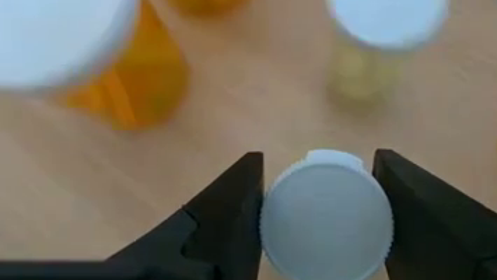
* **the white cap located at (x=326, y=221) distance from fingertips (meters):** 0.022
